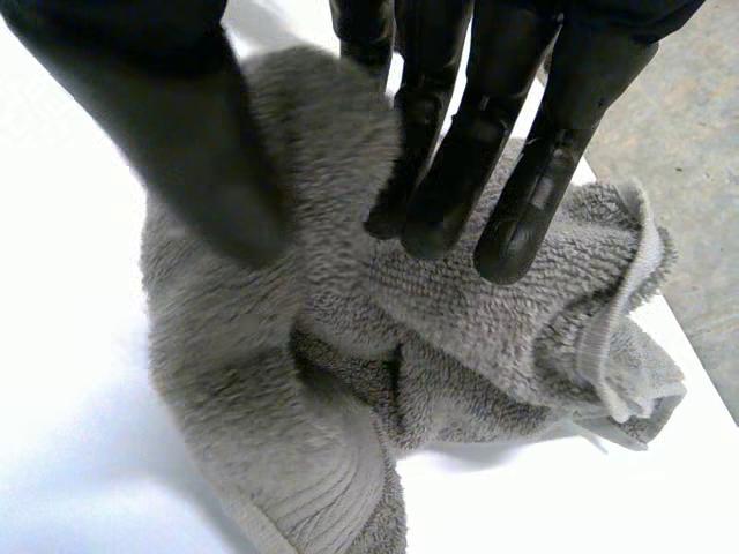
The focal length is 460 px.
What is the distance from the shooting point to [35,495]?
0.695 feet

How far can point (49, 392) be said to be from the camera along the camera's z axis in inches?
9.16

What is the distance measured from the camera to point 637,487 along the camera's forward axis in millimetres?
371

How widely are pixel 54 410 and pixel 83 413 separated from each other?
1.3 cm

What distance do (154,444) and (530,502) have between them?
0.849 feet

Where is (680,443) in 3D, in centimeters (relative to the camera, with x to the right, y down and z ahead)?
(30.3, 16.4, 43.3)

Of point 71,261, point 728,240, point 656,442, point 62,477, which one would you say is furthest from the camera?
point 728,240

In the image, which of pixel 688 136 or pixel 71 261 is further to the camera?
pixel 688 136

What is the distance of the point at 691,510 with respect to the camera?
0.39 meters

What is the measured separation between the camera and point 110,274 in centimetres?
27.6

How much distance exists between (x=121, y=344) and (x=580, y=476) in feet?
1.12

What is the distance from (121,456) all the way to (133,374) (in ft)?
0.14

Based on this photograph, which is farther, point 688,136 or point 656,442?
point 688,136

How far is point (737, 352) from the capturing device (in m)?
0.56

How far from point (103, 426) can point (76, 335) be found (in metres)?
0.05

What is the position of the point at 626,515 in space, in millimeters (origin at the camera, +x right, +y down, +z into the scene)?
(205, 191, 355)

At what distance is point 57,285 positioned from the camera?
10.24 inches

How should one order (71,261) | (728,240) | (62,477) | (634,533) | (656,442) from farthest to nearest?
(728,240) → (656,442) → (634,533) → (71,261) → (62,477)

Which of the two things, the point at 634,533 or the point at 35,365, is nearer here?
the point at 35,365

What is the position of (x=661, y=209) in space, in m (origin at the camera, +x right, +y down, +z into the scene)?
(0.429, -0.093, 0.654)

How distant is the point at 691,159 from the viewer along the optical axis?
2.082ft

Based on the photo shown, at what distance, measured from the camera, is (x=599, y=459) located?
0.36 meters

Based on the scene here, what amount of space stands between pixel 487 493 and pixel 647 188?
566 mm
